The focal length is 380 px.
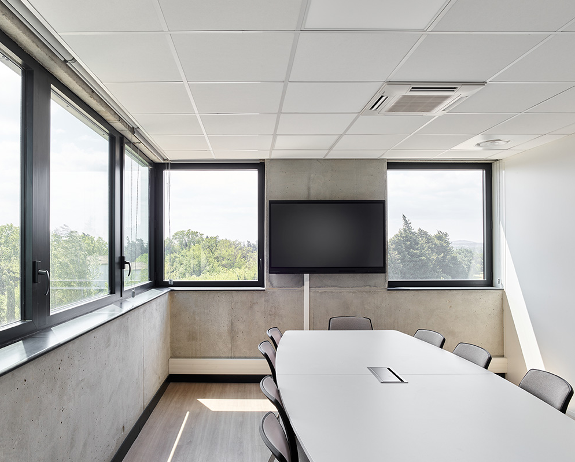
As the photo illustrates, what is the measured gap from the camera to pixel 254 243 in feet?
17.3

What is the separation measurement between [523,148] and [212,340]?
444 centimetres

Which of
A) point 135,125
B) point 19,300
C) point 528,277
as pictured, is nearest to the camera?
point 19,300

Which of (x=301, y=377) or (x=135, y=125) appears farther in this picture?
(x=135, y=125)

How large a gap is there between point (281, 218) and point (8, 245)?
10.5ft

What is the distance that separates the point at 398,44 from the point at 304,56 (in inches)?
20.8

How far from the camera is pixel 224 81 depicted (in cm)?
260

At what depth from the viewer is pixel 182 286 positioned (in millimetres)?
5157

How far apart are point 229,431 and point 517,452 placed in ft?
8.55

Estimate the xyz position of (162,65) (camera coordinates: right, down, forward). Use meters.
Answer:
(-0.77, -1.02, 2.35)

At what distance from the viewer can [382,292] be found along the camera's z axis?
5043mm

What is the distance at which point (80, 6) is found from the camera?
177 centimetres

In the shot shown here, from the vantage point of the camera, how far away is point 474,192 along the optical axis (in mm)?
5390

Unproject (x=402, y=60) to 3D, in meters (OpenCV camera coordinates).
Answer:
(0.69, -1.02, 2.31)

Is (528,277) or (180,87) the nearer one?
(180,87)

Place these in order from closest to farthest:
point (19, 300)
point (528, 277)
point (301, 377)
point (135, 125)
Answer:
point (19, 300), point (301, 377), point (135, 125), point (528, 277)

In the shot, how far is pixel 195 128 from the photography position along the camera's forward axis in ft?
12.0

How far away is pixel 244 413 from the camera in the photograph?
3.96 m

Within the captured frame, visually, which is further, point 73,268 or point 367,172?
point 367,172

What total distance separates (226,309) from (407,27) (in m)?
3.90

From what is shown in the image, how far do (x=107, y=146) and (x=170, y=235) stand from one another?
72.0 inches

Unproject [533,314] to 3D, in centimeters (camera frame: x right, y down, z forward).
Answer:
(287, 97, 454)

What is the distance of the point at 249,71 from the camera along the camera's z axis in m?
2.46
